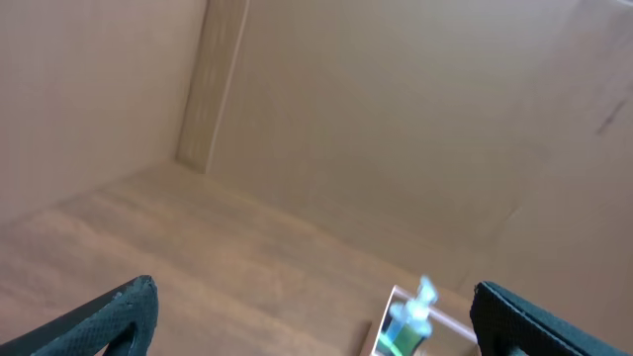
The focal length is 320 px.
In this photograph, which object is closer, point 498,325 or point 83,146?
point 498,325

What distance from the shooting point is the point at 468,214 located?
2.712 ft

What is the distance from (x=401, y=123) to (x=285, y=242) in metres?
0.413

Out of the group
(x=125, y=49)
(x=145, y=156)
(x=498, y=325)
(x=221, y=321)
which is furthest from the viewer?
(x=145, y=156)

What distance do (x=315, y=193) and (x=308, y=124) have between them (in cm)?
19.3

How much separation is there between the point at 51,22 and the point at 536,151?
0.973 metres

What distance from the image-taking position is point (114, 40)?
0.607m

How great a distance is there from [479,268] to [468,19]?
0.627 meters

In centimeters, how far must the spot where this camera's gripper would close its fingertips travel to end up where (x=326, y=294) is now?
64.6

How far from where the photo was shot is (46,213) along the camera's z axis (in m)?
0.613

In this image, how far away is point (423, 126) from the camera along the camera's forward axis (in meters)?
0.776

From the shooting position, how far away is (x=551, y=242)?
80.7 centimetres

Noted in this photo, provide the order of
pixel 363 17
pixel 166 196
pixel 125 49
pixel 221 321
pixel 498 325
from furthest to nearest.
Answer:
pixel 166 196
pixel 363 17
pixel 125 49
pixel 221 321
pixel 498 325

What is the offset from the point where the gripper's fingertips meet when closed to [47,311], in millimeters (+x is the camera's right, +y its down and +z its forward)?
(-389, 157, 364)

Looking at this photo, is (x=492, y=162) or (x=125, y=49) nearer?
(x=125, y=49)

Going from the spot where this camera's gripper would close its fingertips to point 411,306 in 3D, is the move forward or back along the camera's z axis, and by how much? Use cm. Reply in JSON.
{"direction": "forward", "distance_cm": 47.1}

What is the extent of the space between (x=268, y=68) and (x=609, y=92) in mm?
763

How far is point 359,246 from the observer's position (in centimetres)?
92.5

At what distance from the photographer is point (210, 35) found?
0.818m

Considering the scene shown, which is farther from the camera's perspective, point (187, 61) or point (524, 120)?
point (187, 61)

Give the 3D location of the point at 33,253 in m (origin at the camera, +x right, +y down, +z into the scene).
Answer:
(-0.474, 0.124, 0.529)

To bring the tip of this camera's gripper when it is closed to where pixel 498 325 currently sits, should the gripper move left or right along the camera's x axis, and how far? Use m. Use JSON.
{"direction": "right", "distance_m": 0.047}

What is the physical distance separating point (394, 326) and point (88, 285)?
519 millimetres

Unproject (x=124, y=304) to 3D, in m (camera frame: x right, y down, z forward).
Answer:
(-0.048, 0.031, 0.079)

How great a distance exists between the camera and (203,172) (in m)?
0.964

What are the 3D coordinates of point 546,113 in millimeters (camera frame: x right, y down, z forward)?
(512, -147, 712)

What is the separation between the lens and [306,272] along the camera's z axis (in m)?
0.741
